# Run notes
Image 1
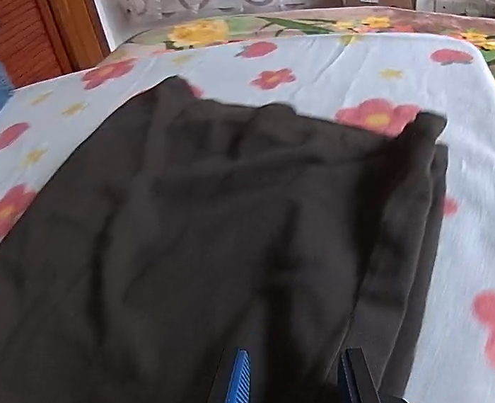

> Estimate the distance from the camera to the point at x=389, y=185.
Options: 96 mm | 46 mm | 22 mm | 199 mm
199 mm
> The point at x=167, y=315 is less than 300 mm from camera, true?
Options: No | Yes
Yes
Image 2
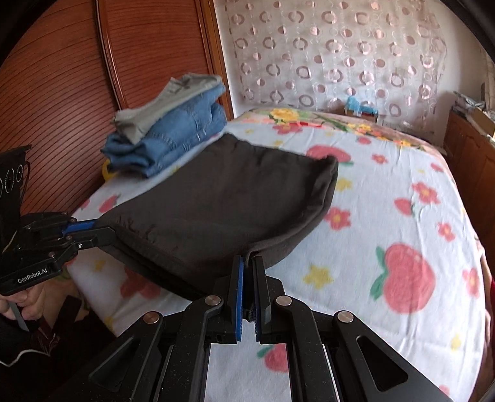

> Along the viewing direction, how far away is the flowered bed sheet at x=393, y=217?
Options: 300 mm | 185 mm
185 mm
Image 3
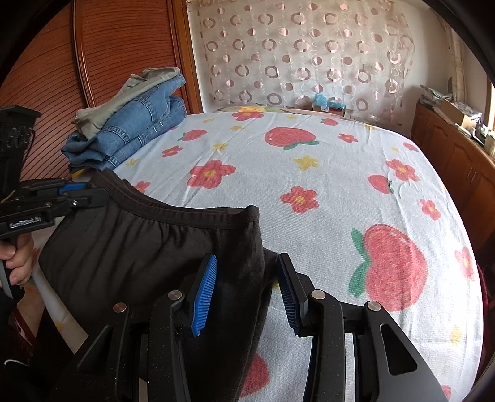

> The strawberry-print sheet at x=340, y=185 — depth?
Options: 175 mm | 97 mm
175 mm
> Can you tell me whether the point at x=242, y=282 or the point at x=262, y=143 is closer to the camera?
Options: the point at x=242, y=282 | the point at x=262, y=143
the point at x=242, y=282
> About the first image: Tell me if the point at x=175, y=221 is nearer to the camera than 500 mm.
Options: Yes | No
Yes
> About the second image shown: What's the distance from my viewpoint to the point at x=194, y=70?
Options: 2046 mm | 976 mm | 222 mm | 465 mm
976 mm
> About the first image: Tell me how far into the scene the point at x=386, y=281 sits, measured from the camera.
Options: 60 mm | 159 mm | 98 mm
159 mm
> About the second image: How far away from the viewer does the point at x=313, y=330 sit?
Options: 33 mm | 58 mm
58 mm
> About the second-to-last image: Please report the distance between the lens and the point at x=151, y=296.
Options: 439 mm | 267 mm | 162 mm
162 mm
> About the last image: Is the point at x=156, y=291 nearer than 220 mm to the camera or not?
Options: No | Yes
Yes
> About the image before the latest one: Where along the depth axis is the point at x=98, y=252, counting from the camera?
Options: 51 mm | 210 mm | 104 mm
210 mm
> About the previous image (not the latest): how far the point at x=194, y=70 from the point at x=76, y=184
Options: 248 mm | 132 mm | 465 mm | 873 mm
873 mm
